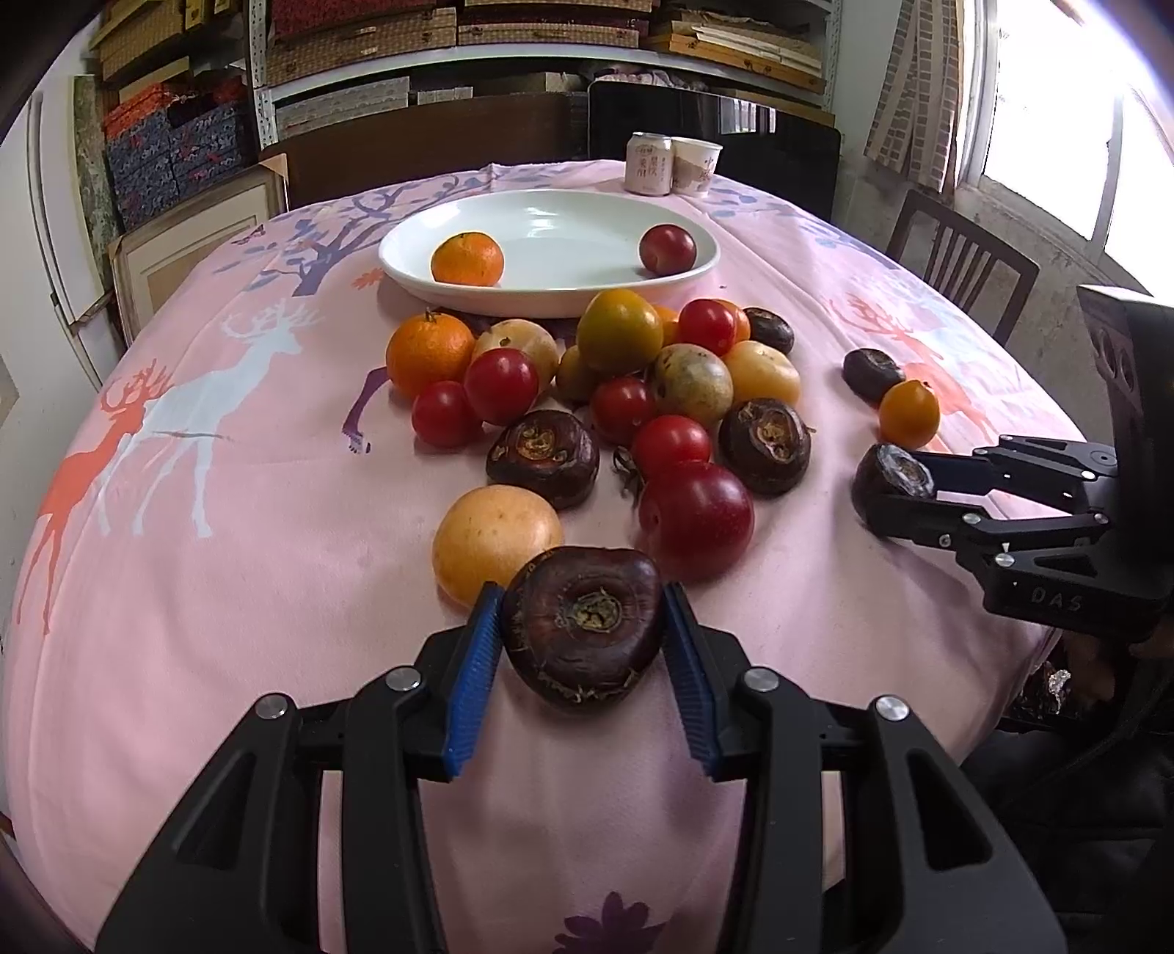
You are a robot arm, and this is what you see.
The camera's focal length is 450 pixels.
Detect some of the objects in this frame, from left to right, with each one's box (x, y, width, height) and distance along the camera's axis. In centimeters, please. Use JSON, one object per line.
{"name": "white plate", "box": [379, 189, 340, 130], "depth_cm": 34.3}
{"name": "red cherry tomato", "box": [411, 381, 71, 68], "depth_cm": 18.0}
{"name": "yellow round fruit", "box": [432, 485, 132, 122], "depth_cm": 13.1}
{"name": "red cherry tomato", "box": [464, 348, 76, 78], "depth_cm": 16.9}
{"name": "yellow round fruit", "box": [472, 318, 87, 72], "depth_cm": 19.9}
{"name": "yellow round fruit", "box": [576, 289, 87, 87], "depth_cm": 17.8}
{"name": "red cherry tomato", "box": [590, 376, 66, 70], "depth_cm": 18.2}
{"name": "red cherry tomato", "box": [631, 415, 81, 66], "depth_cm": 16.6}
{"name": "red cherry tomato", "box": [638, 462, 117, 120], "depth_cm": 13.6}
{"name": "red cherry tomato", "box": [639, 224, 58, 53], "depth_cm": 28.2}
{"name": "green brown round fruit", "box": [649, 343, 85, 86], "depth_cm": 18.0}
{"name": "paper cup", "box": [671, 136, 51, 60], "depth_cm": 49.0}
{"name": "red cherry tomato", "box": [676, 299, 61, 58], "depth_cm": 19.8}
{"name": "yellow round fruit", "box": [723, 341, 78, 66], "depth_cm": 19.3}

